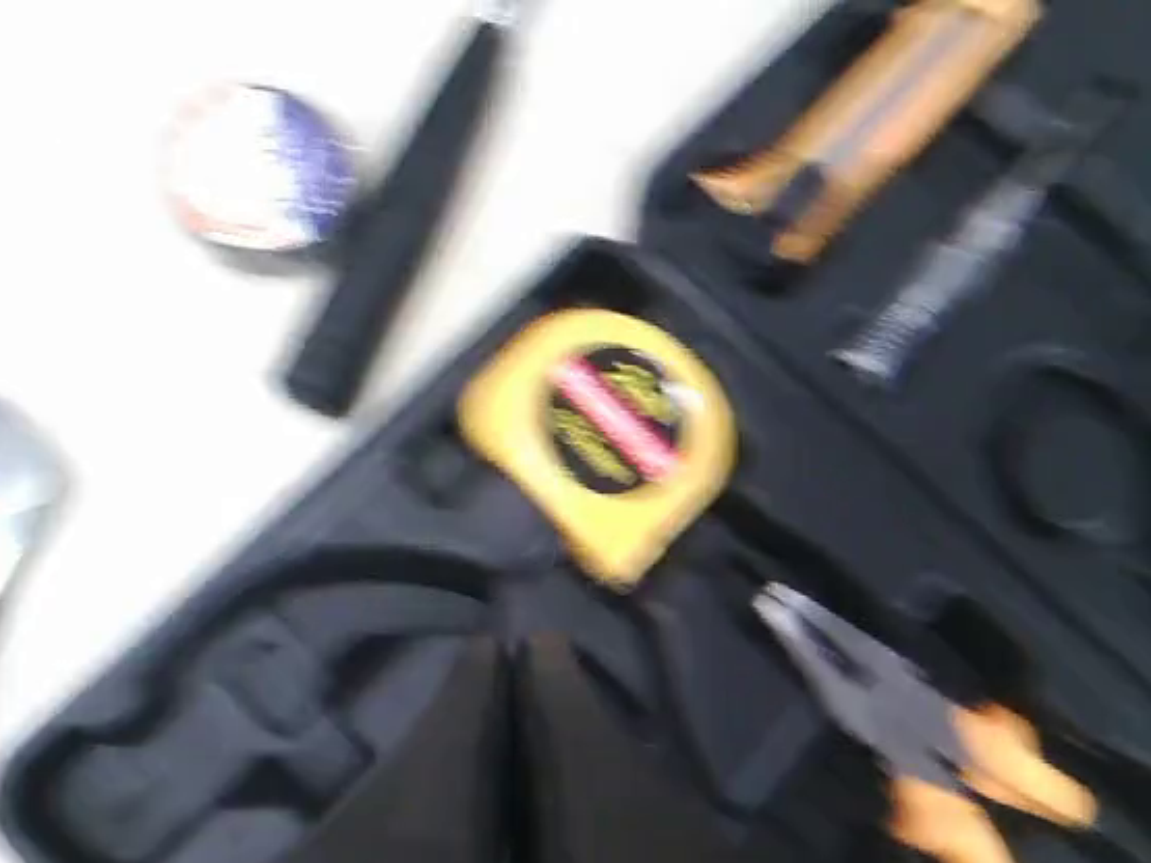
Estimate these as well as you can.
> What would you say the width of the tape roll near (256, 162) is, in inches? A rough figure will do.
Around 2 in.
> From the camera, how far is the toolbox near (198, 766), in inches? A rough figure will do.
Around 9 in.
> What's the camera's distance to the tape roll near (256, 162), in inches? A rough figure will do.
Around 12 in.
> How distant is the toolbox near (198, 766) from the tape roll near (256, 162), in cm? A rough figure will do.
Around 18 cm.
